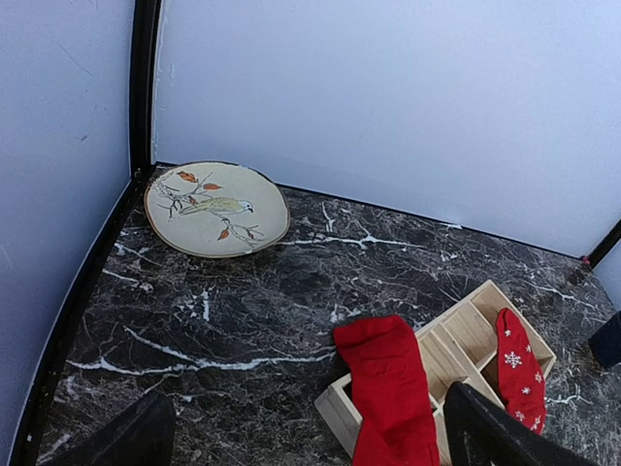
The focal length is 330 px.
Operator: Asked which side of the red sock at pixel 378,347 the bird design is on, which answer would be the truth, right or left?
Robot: Left.
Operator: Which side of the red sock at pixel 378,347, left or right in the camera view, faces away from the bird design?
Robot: Right.
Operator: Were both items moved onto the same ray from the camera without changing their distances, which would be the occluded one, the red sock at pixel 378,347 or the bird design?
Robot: The bird design.
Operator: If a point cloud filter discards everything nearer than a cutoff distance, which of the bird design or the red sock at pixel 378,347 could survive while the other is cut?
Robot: The bird design.
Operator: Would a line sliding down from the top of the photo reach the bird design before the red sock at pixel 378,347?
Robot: Yes.
